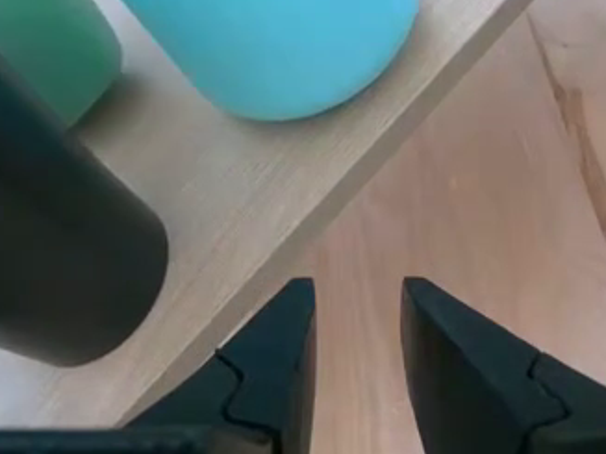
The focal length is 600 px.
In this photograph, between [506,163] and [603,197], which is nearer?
[603,197]

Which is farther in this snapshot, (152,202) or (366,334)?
(366,334)

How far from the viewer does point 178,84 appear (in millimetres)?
232

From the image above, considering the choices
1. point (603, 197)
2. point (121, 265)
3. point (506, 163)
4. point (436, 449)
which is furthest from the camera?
point (506, 163)

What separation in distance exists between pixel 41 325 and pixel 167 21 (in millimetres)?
88

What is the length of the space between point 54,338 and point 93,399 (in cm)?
2.2

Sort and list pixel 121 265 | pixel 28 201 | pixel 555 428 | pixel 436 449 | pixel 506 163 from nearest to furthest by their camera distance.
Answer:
pixel 555 428 → pixel 436 449 → pixel 28 201 → pixel 121 265 → pixel 506 163

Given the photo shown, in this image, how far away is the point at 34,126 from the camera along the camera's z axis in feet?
0.475

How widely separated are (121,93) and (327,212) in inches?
4.49

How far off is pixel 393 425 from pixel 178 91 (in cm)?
18.0

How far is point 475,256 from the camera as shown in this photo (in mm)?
308

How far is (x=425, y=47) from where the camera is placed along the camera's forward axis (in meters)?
0.192

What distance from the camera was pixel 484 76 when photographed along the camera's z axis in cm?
36.0

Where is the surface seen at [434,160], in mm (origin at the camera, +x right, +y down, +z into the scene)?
(76, -39, 345)

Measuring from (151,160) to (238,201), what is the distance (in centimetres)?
4.6

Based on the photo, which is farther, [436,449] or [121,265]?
[121,265]

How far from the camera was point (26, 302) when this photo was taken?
15.5cm

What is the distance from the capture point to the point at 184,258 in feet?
0.619

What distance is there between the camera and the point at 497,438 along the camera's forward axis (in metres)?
0.067

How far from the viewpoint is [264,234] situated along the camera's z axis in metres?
0.181

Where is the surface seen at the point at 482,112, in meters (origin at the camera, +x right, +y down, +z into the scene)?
(0.105, -0.067, 0.348)

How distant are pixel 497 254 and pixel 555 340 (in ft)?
0.166

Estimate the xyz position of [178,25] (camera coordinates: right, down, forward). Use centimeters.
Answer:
(-3.2, -5.2, 15.2)
